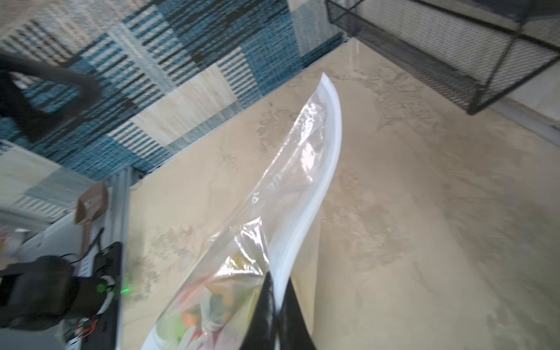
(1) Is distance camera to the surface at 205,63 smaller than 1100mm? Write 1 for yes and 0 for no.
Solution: 1
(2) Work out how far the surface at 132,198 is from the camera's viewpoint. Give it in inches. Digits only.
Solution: 19.9
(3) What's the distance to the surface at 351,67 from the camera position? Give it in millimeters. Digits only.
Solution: 450
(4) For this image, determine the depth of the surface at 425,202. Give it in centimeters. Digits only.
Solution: 27.6
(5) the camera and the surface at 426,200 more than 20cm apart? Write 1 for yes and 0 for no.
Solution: 1
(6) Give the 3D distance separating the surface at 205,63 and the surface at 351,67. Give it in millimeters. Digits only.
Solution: 341
